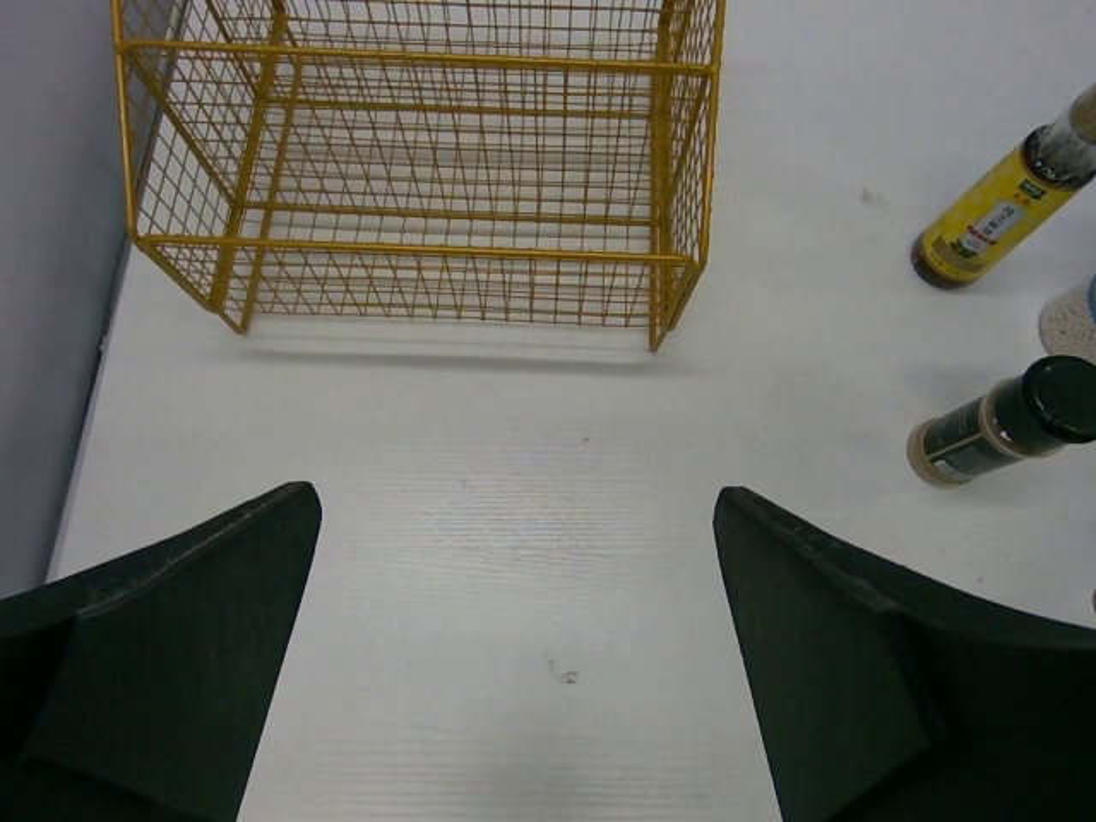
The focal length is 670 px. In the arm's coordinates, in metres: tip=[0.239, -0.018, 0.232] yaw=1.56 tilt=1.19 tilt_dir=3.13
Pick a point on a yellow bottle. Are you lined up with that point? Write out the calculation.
Yellow bottle: at (1002, 209)
Spot straight below the gripper: (528, 579)
Offset right in the image ≈ 0.246 m
Offset up in the image ≈ 0.182 m
Image right, in the arm's axes = (cos(yaw), sin(yaw)) = (cos(1.56), sin(1.56)) = (0.011, 1.000)
Image up, in the arm's axes = (-sin(yaw), cos(yaw)) = (-1.000, 0.011)
Move = offset right × image right + offset up × image up = 0.246 × (0.011, 1.000) + 0.182 × (-1.000, 0.011) = (-0.179, 0.248) m
Target = tip + move = (0.239, -0.018) + (-0.179, 0.248) = (0.060, 0.230) m
Length of the move = √((-0.179)² + 0.248²) = 0.306 m
Lined up (within 0.02 m)? 0.306 ≥ 0.02, so no
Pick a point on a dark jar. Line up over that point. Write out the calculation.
Dark jar: at (1002, 423)
Spot straight below the gripper: (528, 579)
Offset right in the image ≈ 0.217 m
Offset up in the image ≈ 0.063 m
Image right, in the arm's axes = (cos(yaw), sin(yaw)) = (cos(1.56), sin(1.56)) = (0.011, 1.000)
Image up, in the arm's axes = (-sin(yaw), cos(yaw)) = (-1.000, 0.011)
Move = offset right × image right + offset up × image up = 0.217 × (0.011, 1.000) + 0.063 × (-1.000, 0.011) = (-0.061, 0.218) m
Target = tip + move = (0.239, -0.018) + (-0.061, 0.218) = (0.178, 0.200) m
Length of the move = √((-0.061)² + 0.218²) = 0.226 m
Lined up to begin with (within 0.02 m)? 0.226 ≥ 0.02, so no
